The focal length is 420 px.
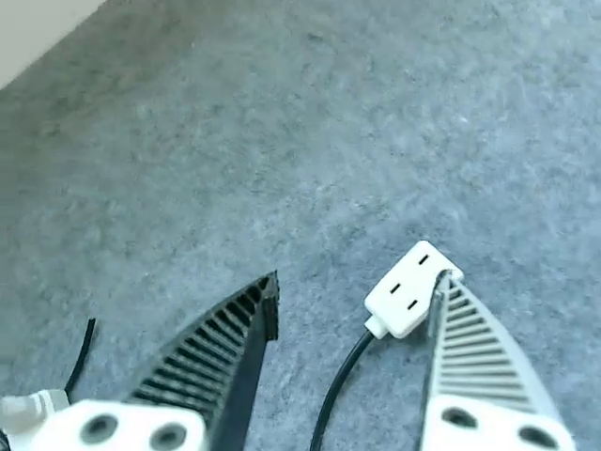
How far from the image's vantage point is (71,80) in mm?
342

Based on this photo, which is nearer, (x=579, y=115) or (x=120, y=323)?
(x=579, y=115)

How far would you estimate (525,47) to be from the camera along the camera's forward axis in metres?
0.262

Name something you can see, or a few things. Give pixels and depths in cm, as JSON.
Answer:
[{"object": "outlet socket", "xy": [406, 289], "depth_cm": 21.9}, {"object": "grey counter", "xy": [452, 113], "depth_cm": 26.0}]

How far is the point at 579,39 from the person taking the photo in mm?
255

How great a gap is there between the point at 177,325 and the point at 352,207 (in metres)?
0.130

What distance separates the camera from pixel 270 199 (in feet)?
0.895

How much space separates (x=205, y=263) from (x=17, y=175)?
0.588 ft

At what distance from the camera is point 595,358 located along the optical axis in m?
0.207

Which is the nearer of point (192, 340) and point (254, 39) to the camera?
point (192, 340)

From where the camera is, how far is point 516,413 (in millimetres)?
76

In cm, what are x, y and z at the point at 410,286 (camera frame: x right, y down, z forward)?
(5.7, 3.1, 21.8)

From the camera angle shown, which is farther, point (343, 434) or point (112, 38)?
point (112, 38)

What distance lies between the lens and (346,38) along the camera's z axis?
29.3 centimetres

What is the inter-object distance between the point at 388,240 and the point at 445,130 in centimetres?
7.7

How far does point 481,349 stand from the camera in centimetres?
9.3

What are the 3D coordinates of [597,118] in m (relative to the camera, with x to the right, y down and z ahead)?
(0.168, -0.060, 0.239)
